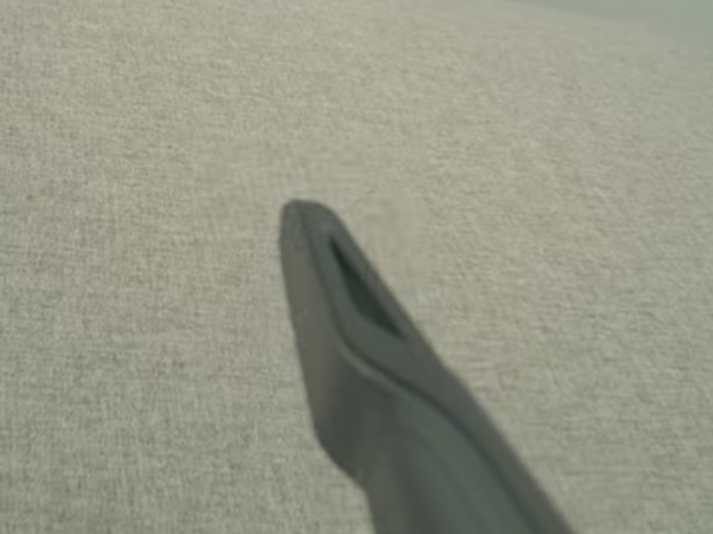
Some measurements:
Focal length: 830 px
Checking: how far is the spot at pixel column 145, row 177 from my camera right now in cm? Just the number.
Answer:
23.3
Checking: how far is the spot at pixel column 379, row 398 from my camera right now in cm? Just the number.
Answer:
8.3
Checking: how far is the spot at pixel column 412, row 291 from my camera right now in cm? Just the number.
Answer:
24.4
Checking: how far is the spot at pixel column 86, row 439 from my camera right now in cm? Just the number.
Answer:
17.3
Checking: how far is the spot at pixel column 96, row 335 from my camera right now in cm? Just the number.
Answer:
19.1
